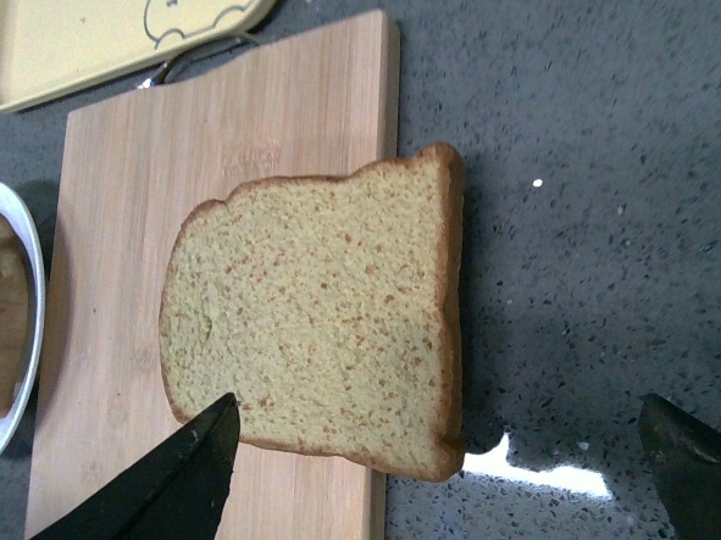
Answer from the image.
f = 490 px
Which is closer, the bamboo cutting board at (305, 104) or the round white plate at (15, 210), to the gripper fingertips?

bamboo cutting board

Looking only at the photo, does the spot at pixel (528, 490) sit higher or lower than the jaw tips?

lower

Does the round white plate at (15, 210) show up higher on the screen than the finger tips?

yes

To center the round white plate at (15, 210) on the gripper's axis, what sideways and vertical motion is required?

left by 24.5 cm and down by 3.4 cm

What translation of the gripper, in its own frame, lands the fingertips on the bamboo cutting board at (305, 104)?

left by 4.7 cm, up by 3.6 cm and forward by 15.9 cm

